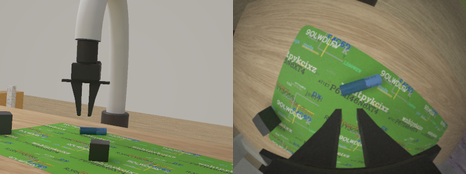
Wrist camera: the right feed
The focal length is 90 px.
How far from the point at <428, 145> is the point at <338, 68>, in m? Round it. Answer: around 0.42 m
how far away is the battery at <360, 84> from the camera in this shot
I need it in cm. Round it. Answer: around 14 cm
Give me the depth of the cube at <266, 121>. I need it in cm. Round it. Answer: around 12 cm
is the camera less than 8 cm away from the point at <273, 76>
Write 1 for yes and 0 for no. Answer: 0
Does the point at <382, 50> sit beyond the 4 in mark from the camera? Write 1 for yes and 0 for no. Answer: 1
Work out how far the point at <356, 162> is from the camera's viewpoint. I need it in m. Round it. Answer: around 0.19 m
